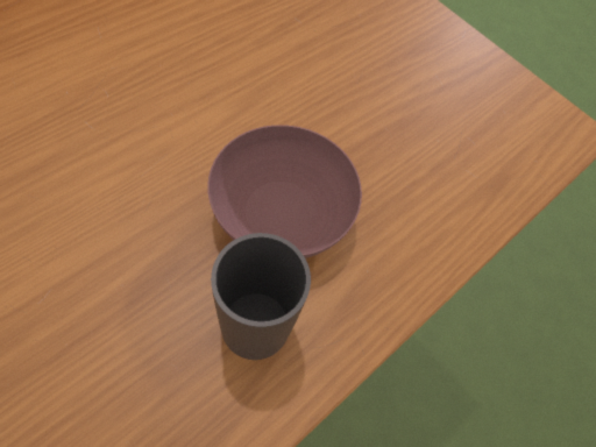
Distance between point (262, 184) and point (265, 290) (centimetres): 11.3
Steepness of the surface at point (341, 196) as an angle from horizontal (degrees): 54
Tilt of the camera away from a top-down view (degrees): 29
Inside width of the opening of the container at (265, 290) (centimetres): 5.7
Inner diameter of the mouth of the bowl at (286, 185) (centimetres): 13.0
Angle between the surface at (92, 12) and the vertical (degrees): 90
